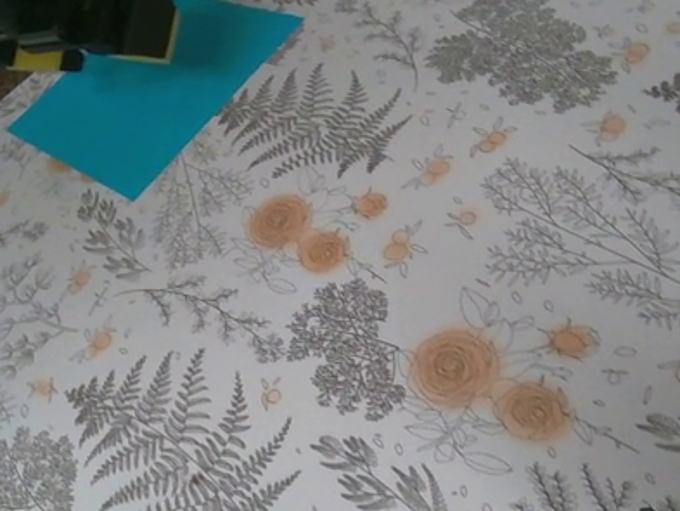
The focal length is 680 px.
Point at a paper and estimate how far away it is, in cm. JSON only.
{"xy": [158, 99], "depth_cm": 53.1}
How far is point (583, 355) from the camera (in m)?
0.303
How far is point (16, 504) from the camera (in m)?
0.369
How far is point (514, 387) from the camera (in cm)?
30.7
